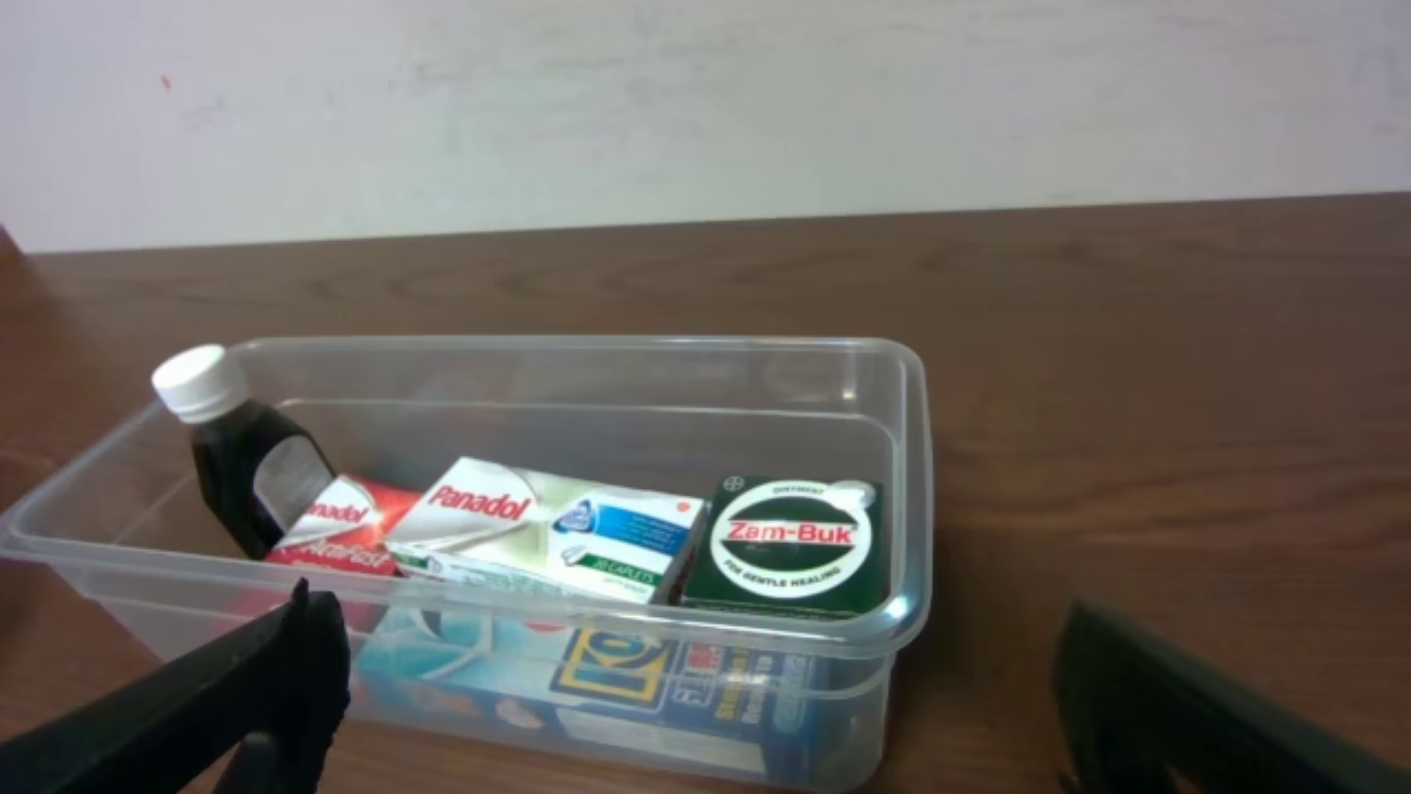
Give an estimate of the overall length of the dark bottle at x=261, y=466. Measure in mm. About 84 millimetres.
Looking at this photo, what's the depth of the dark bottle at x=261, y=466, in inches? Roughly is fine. It's 12 inches away.
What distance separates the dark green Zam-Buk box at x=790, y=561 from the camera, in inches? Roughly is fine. Around 9 inches.
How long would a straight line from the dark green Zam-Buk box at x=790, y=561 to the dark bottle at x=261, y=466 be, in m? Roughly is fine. 0.24 metres
